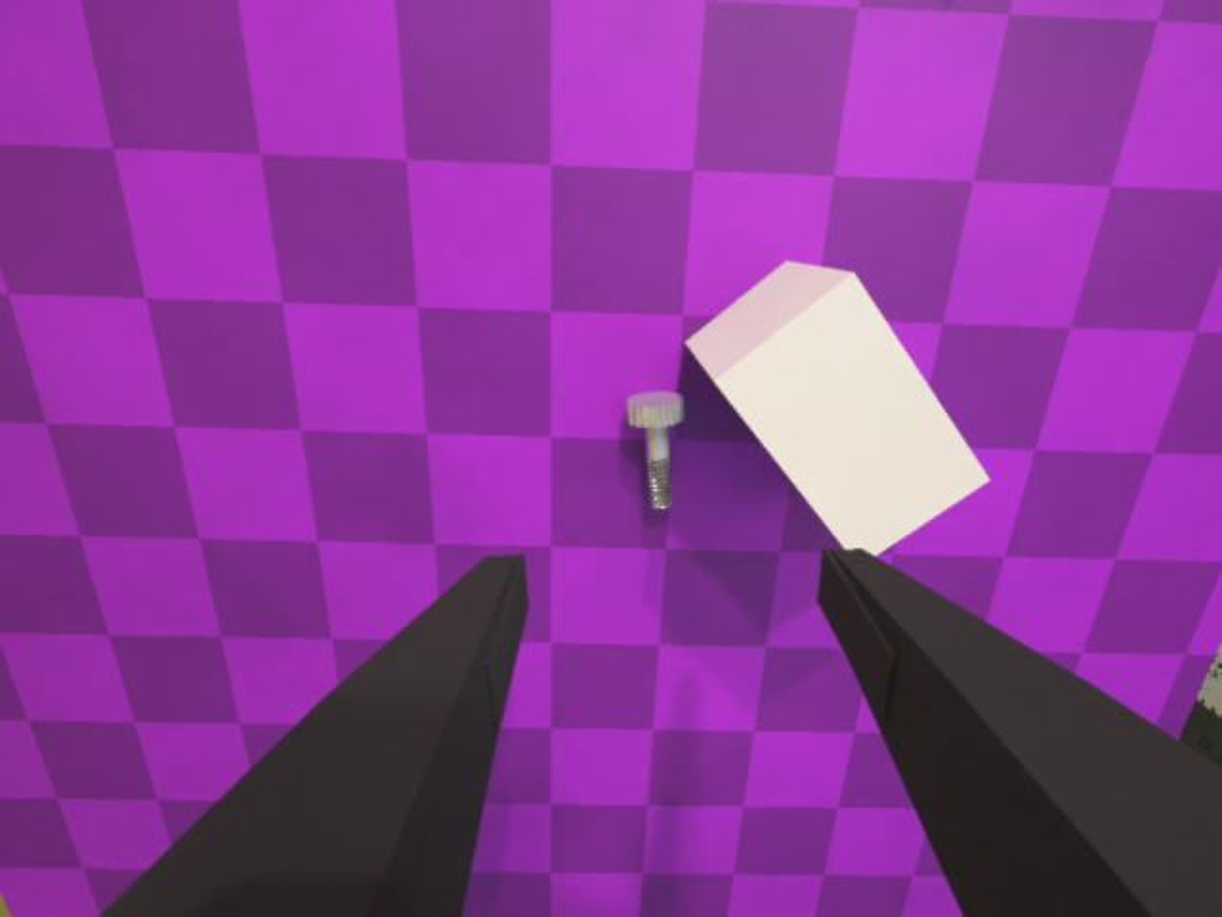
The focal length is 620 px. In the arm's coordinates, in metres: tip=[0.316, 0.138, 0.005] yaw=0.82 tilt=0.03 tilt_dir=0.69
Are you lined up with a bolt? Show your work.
Bolt: pixel (655, 421)
Spot straight below the gripper: (644, 441)
Offset right in the picture ≈ 0.003 m
Offset up in the picture ≈ 0.013 m
Picture right, in the arm's axes = (cos(yaw), sin(yaw)) = (cos(0.82), sin(0.82)) = (0.682, 0.731)
Picture up, in the arm's axes = (-sin(yaw), cos(yaw)) = (-0.731, 0.682)
Move = offset right × picture right + offset up × picture up = 0.003 × (0.682, 0.731) + 0.013 × (-0.731, 0.682) = (-0.007, 0.011) m
Target = tip + move = (0.316, 0.138) + (-0.007, 0.011) = (0.309, 0.149) m
Distance to move = √((-0.007)² + 0.011²) = 0.013 m
Lined up (within 0.02 m)? 0.013 < 0.02, so yes
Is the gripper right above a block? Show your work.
Block: pixel (839, 404)
Spot straight below the gripper: (644, 441)
Offset right in the picture ≈ 0.046 m
Offset up in the picture ≈ 0.028 m
Picture right, in the arm's axes = (cos(yaw), sin(yaw)) = (cos(0.82), sin(0.82)) = (0.682, 0.731)
Picture up, in the arm's axes = (-sin(yaw), cos(yaw)) = (-0.731, 0.682)
Move = offset right × picture right + offset up × picture up = 0.046 × (0.682, 0.731) + 0.028 × (-0.731, 0.682) = (0.011, 0.053) m
Target = tip + move = (0.316, 0.138) + (0.011, 0.053) = (0.327, 0.191) m
Distance to move = √(0.011² + 0.053²) = 0.054 m
Lined up (within 0.02 m)? 0.054 ≥ 0.02, so no
